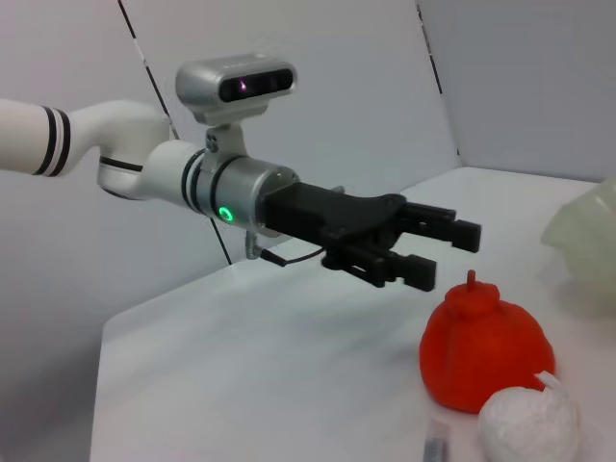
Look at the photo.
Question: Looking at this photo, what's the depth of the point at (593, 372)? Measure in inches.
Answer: Around 14.8 in.

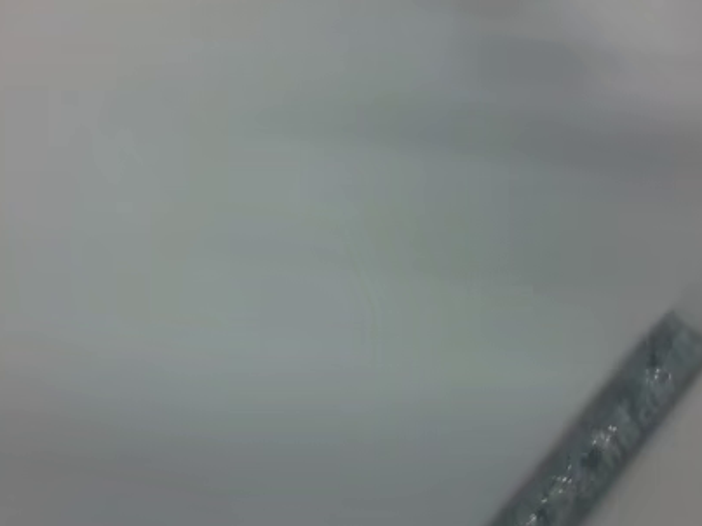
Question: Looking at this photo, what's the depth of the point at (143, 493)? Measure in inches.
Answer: Around 8.8 in.

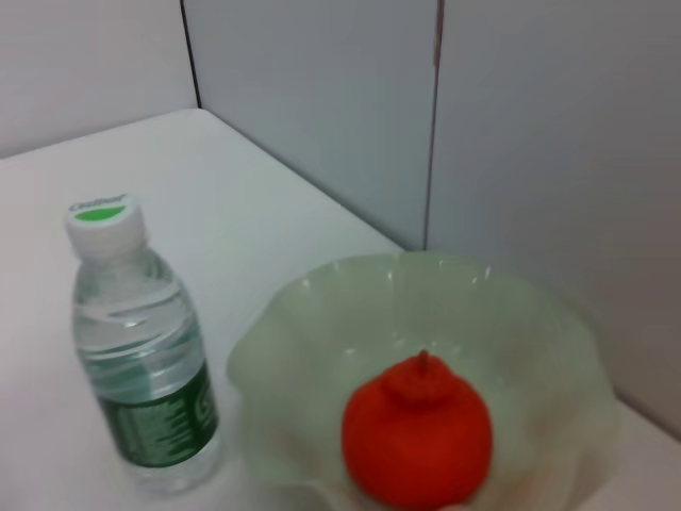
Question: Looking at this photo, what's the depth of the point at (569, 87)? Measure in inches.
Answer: Around 14.4 in.

